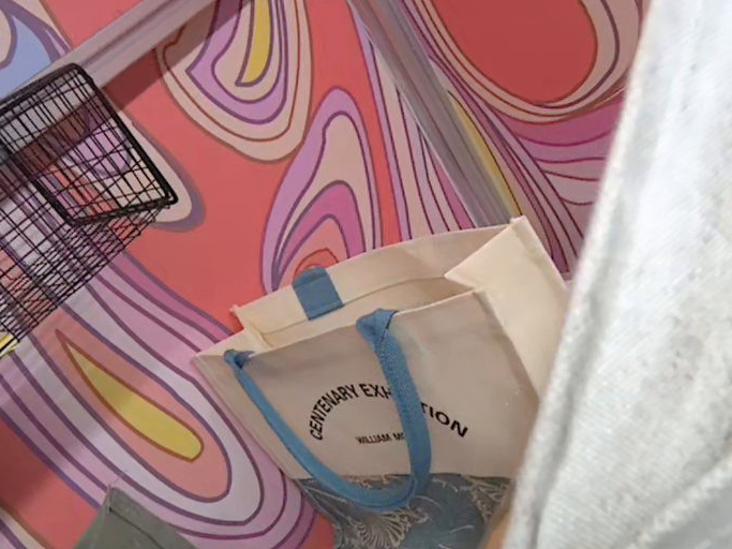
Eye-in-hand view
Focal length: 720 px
(1) how much deeper in the frame is the spot at x=258, y=65 than the spot at x=355, y=375
Give it in centimetres. Format: JSON
Solution: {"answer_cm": 21.8}
(2) Range to the spot at x=523, y=310? Give it in centimetres. Format: JSON
Solution: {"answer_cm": 45.5}
(3) How far away does the spot at x=589, y=454 sit from the point where this was shot? Give it in centimetres. Format: JSON
Solution: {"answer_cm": 8.4}
(4) The spot at x=238, y=40 is how far from the camera? Give it in centimetres. Format: JSON
Solution: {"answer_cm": 76.1}
(5) Where along the depth axis is the spot at x=103, y=64, counting from the camera? Give it in centimetres. Format: JSON
Solution: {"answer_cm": 63.7}
(6) Guess how far the spot at x=397, y=74 is from the lens. Give it in centimetres. Format: JSON
Solution: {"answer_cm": 88.6}
